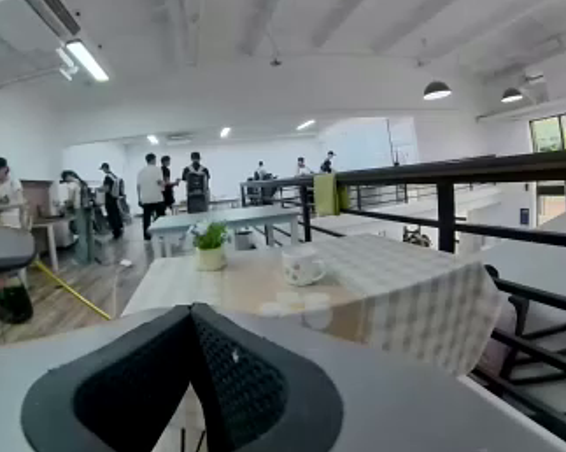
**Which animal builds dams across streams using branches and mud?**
The beaver

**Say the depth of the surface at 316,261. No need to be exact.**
Looks like 0.7m.

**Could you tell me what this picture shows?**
A black gripper points toward a table with a checkered cloth, a small potted plant and a white cup, while several people stand and work in a bright, white-walled room behind it.

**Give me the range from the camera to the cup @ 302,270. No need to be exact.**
0.7m from the camera.

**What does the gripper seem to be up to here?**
Possibly approaching the items on the table

